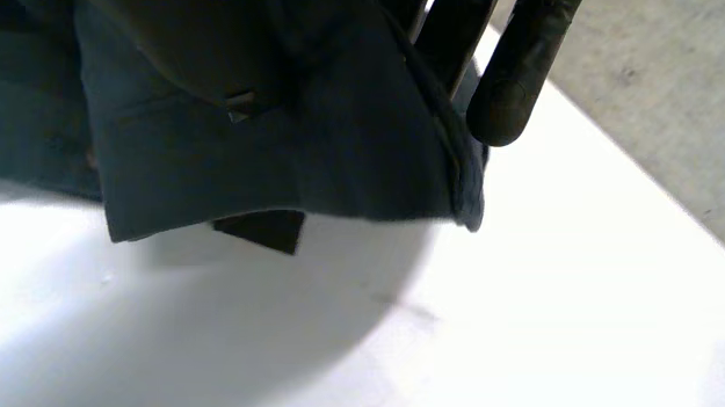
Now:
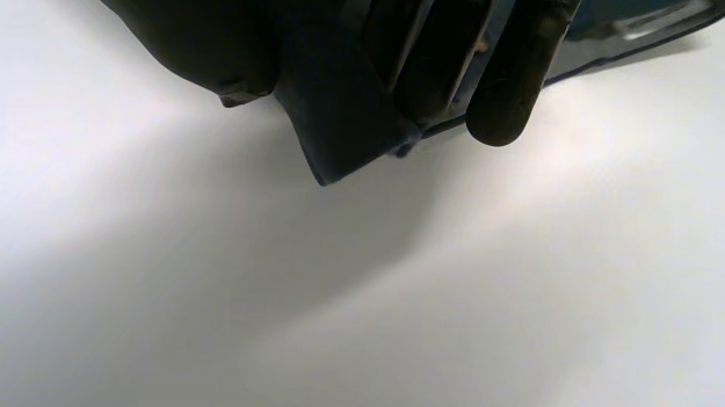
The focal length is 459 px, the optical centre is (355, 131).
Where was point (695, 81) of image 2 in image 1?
[566, 227]
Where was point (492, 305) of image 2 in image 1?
out of view
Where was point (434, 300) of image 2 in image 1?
out of view
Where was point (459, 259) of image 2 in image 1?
out of view
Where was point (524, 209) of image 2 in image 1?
out of view
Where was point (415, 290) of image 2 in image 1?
out of view
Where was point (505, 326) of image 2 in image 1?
out of view
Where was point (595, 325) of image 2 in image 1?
out of view
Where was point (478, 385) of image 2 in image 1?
out of view
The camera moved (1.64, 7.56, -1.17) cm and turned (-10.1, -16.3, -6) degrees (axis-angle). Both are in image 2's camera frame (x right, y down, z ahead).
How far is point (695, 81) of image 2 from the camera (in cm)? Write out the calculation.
Match in image 1: (566, 227)
Lens distortion: small
Without the rotation = (566, 227) rotated by (10.1, 16.3, 6) degrees = (734, 187)
Disparity in y = 187 - 81 = 106 px
Pixels from centre = 187 - 131 = 56 px
Depth = (focal length * move down - pixels from centre * move ahead) / disparity = (459 * 7.56 - 56 * (-1.17)) / 106 = (3470.04 - (-65.52)) / 106 = 3535.56 / 106 = 33.4 cm
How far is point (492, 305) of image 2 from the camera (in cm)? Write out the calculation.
Match in image 1: out of view, so can't triangulate
Estimated depth ~ 17.7 cm
